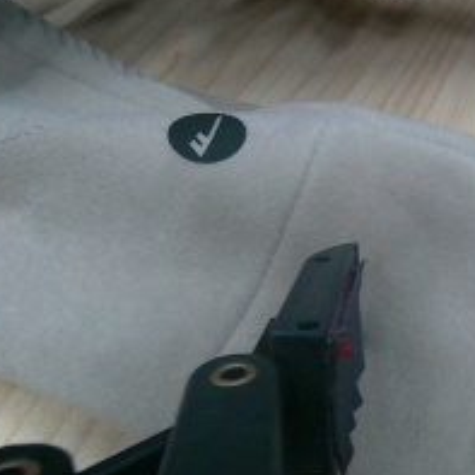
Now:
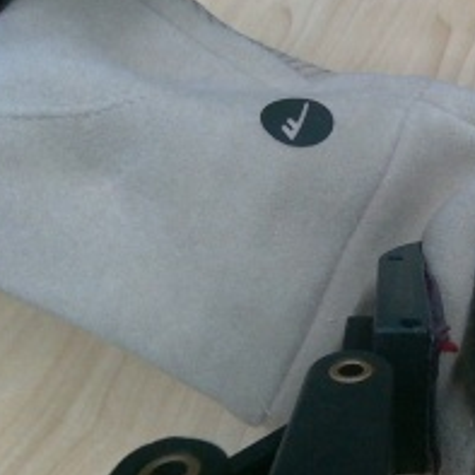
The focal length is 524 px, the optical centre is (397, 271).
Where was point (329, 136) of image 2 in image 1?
moved
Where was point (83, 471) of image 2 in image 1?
out of view
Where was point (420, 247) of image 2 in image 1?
moved
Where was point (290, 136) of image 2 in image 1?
moved
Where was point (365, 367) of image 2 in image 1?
on the gripper
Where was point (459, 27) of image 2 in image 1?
out of view
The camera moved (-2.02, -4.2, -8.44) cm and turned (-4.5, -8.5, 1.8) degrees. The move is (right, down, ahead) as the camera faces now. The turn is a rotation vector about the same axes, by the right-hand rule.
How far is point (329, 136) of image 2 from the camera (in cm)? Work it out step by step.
In image 1: it moved, so can't triangulate
Depth: about 12.6 cm
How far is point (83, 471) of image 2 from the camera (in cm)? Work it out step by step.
In image 1: out of view, so can't triangulate
Depth: about 20.4 cm
